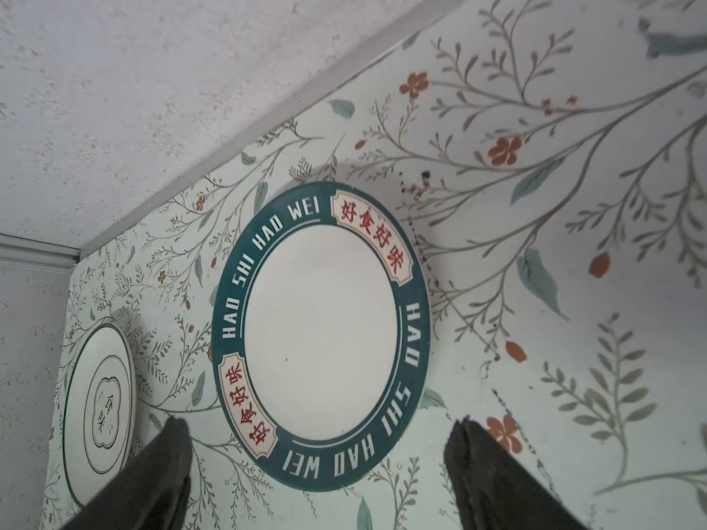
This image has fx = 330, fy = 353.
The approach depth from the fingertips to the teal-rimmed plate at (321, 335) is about 4.7in.
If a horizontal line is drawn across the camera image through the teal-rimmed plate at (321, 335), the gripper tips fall below it.
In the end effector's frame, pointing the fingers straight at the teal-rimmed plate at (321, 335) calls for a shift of 0.1in left and 2.4in down.
